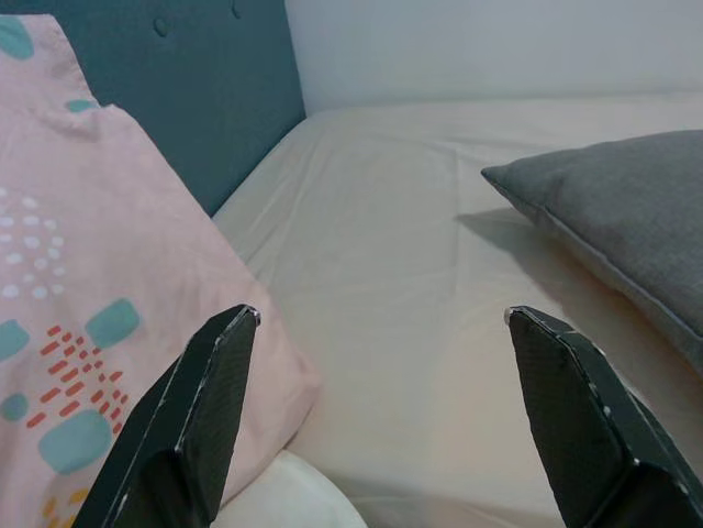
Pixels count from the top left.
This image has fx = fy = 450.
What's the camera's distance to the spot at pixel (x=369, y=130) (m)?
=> 0.871 metres.
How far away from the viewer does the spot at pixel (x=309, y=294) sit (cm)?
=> 51.3 centimetres.
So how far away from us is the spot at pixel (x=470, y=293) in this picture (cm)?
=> 46.5 centimetres.
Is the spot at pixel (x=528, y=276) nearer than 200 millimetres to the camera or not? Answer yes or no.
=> No.
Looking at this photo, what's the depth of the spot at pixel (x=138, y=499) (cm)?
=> 6.2 centimetres.
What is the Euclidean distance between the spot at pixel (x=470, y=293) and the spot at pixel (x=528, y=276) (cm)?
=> 6.5 centimetres.
